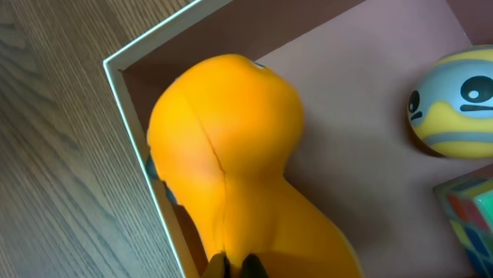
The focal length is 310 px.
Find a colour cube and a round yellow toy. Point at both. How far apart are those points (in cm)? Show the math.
Colour cube: pixel (486, 199), depth ~ 13.6 cm
Round yellow toy: pixel (472, 101), depth ~ 13.8 cm
Offset in the image plane ~ 4.5 cm
Depth offset = 13.8 - 13.6 = 0.2 cm
Total distance = sqrt(offset in the image plane**2 + depth offset**2) = sqrt(4.5**2 + 0.2**2) = 4.5 cm
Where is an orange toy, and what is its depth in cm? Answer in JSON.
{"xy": [226, 122], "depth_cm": 9.3}
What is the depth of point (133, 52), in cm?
15.3
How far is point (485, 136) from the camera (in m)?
0.14
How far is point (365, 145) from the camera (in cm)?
20.3
